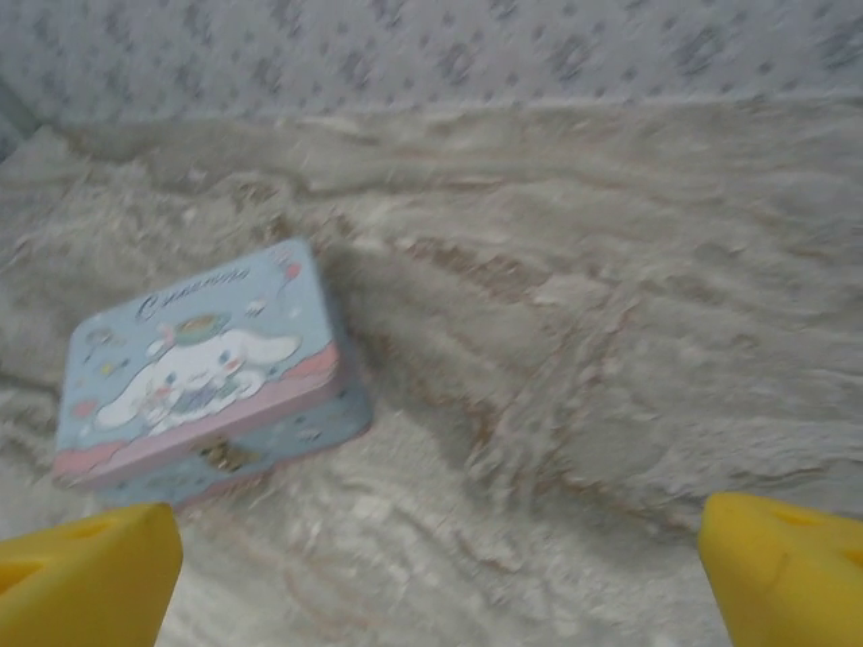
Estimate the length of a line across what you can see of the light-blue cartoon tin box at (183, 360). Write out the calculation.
Actual span ≈ 14.3 cm
Edges: (157, 292), (232, 487)
Span in the image = √((232 − 157)² + (487 − 292)²) = 209 px
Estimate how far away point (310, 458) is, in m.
0.35
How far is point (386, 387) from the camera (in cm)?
37.3
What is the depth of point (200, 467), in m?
0.32
